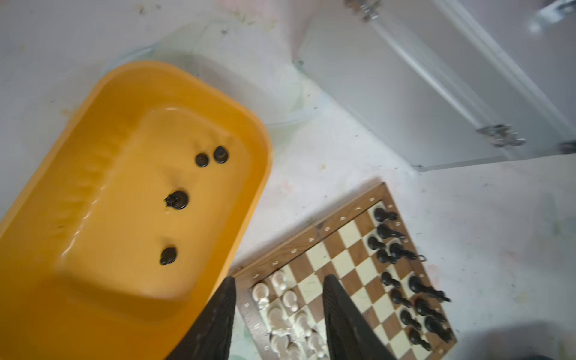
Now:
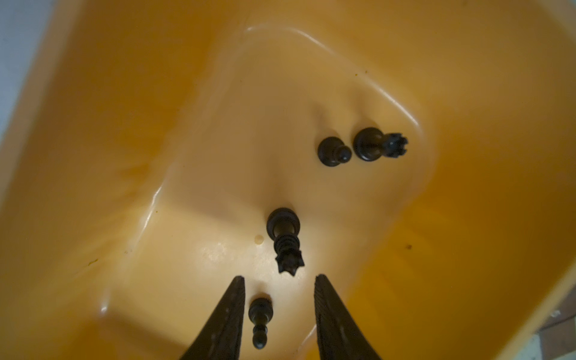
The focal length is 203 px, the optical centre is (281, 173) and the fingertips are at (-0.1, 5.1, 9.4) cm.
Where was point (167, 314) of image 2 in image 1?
[106, 269]
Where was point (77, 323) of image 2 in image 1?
[39, 276]
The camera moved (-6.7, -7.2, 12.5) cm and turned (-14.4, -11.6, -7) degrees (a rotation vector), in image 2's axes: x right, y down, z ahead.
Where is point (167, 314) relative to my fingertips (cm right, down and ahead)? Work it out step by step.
In image 1: (106, 269)
Lens distortion: small
Without the rotation = (106, 269) rotated by (14.4, 11.6, 7) degrees = (170, 189)
Parallax in y = 189 - 314 = -125 px
Pixels from centre = 189 - 173 = 16 px
Depth = (focal length * move down - pixels from centre * move ahead) / parallax = (203 * (-7.2) - 16 * 12.5) / (-125) = (-1461.6 - 200) / (-125) = -1661.6 / (-125) = 13.3 cm
Right of the camera ≈ -7.5 cm
Down from the camera ≈ 8.7 cm
From the fingertips = (right, down, depth) - fingertips = (-7.5, 8.7, 13.3) - (-0.1, 5.1, 9.4) = (-7.4, 3.6, 3.9) cm
Would the fingertips close on that exact spot? no
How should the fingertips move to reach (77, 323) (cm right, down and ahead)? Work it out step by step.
In image 1: (39, 276)
Lens distortion: small
Without the rotation = (39, 276) rotated by (14.4, 11.6, 7) degrees = (126, 186)
Parallax in y = 186 - 323 = -137 px
Pixels from centre = 186 - 173 = 13 px
Depth = (focal length * move down - pixels from centre * move ahead) / parallax = (203 * (-7.2) - 13 * 12.5) / (-137) = (-1461.6 - 162.5) / (-137) = -1624.1 / (-137) = 11.9 cm
Right of the camera ≈ -12.0 cm
Down from the camera ≈ 8.3 cm
From the fingertips = (right, down, depth) - fingertips = (-12.0, 8.3, 11.9) - (-0.1, 5.1, 9.4) = (-11.9, 3.2, 2.5) cm
Would the fingertips close on that exact spot? no
